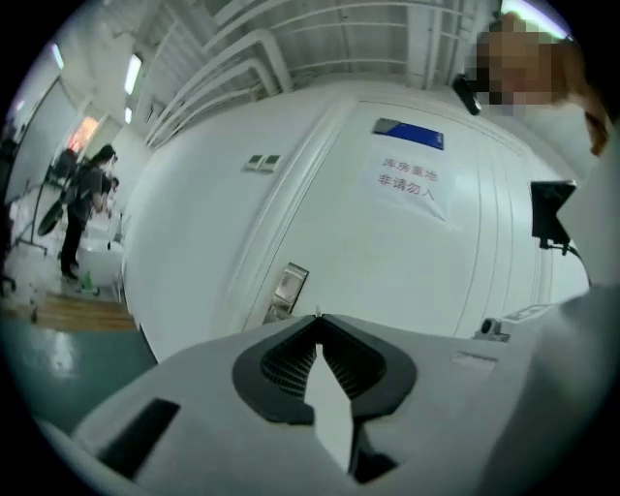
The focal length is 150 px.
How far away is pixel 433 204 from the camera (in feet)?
1.16

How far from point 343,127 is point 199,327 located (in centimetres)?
106.9

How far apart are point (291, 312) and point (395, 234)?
1.215 ft

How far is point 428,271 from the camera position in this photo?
0.32 m

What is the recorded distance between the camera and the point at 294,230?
463mm

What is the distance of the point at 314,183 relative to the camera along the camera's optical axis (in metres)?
0.48

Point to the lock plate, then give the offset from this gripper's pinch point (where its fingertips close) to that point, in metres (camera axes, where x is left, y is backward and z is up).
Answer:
(288, 287), offset (0.083, -0.314, -0.071)

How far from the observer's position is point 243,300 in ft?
1.49

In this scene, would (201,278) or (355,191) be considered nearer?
(355,191)

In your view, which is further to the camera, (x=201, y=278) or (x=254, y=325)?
(x=201, y=278)

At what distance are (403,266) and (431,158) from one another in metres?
0.40

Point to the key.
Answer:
(318,313)

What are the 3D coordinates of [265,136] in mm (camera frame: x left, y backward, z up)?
(246, -634, 570)

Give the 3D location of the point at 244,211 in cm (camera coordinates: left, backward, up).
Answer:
(27.5, -54.5, 13.6)

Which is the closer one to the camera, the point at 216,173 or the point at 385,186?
the point at 385,186

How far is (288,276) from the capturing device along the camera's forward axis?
0.43 metres

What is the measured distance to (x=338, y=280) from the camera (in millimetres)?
389

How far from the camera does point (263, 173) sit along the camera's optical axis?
56.3 centimetres

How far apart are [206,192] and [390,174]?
2.884ft
